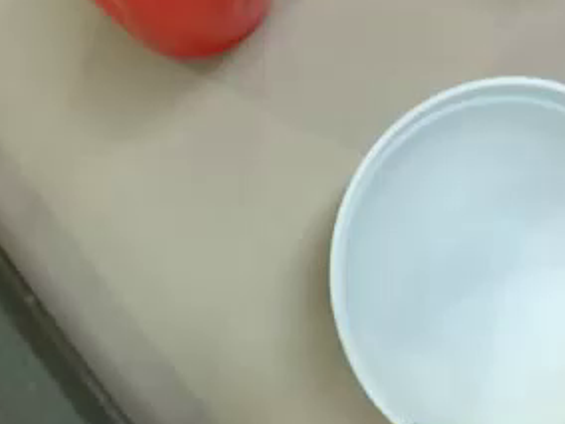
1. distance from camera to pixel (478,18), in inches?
I'd say 10.4 inches.
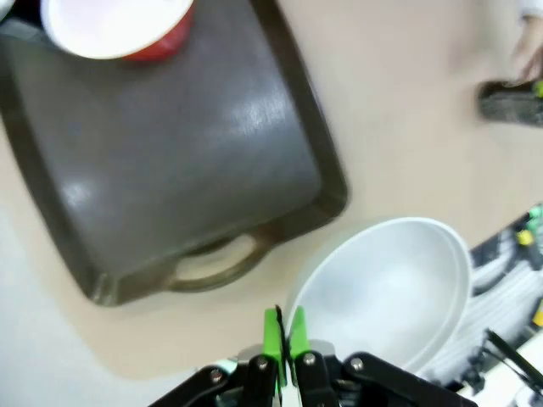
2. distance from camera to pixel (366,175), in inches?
I'd say 11.8 inches.
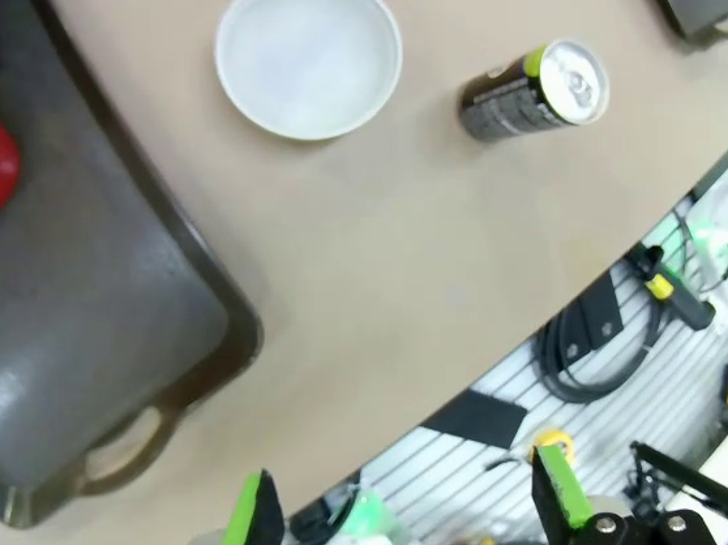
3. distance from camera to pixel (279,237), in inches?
I'd say 12.6 inches.
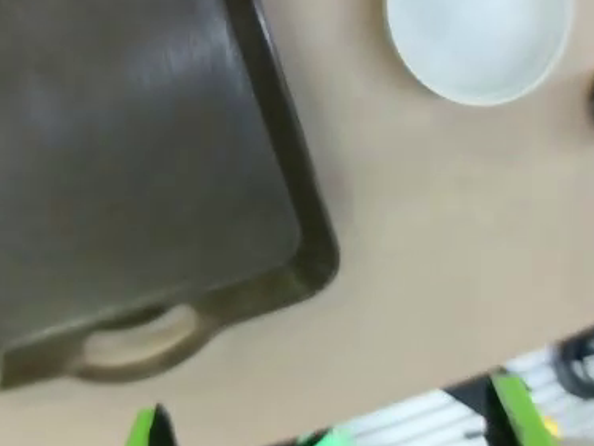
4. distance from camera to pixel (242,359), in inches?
I'd say 15.7 inches.
